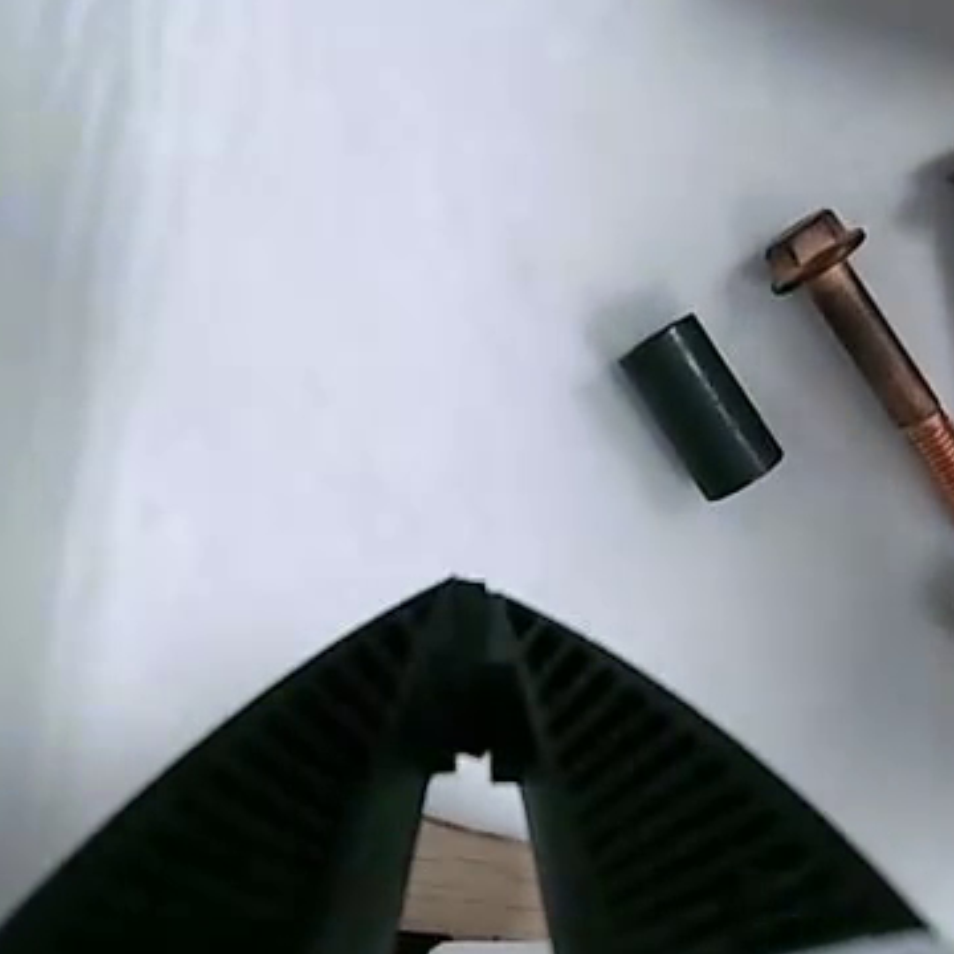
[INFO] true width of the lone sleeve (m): 0.018
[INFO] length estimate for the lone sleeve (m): 0.034
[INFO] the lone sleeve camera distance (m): 0.224
